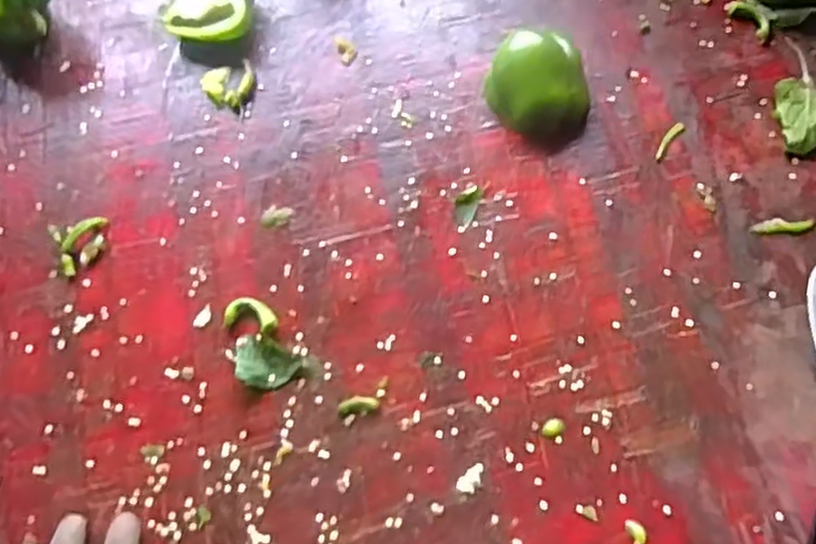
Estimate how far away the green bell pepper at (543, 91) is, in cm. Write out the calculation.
Edges: (538, 29), (538, 141)
Real size ~ 8.6 cm
Size in pixels = 141 - 29 = 112 px
Focal length ~ 720 px
Distance from the camera = focal length * real size / size in pixels = 720 * 8.6 / 112 = 55.3 cm
